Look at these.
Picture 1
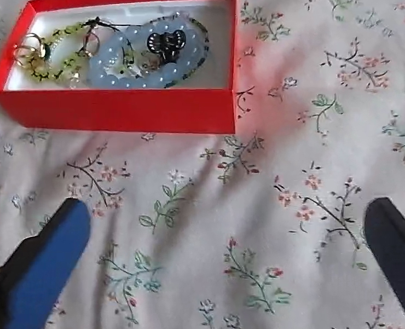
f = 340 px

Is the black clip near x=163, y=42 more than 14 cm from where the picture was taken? Yes
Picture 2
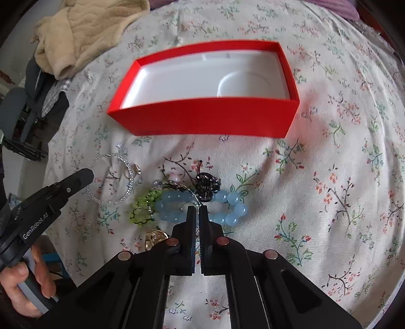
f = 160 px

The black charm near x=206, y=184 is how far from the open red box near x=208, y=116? 5.9 cm
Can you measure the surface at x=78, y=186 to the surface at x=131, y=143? 8.8 cm
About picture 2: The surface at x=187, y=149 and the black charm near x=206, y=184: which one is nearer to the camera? The black charm near x=206, y=184
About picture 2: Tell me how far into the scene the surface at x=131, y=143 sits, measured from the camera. 18.7 cm
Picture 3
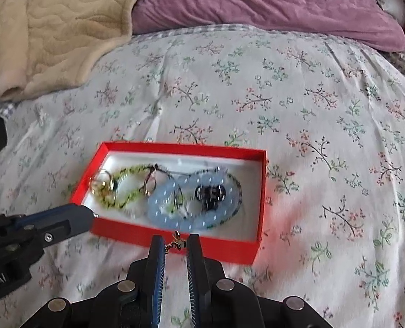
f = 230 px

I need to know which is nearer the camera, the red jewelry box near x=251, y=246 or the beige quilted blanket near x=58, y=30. The red jewelry box
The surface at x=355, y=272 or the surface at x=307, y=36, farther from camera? The surface at x=307, y=36
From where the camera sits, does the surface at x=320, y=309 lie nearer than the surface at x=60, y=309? No
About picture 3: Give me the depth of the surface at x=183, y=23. 53.5 cm
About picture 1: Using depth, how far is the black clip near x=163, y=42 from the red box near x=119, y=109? 5.2 cm
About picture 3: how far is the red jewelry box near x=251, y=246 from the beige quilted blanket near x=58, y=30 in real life 76.4 cm
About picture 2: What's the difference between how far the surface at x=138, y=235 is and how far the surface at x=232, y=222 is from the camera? 2.4 cm
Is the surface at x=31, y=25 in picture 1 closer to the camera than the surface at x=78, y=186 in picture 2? No
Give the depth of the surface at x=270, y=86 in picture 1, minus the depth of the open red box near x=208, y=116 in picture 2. 11.4 cm
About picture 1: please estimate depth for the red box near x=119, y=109 21.3 cm
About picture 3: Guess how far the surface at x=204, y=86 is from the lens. 35.5 cm
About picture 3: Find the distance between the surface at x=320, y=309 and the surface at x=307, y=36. 51.1 cm
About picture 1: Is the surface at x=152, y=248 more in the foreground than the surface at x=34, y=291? No
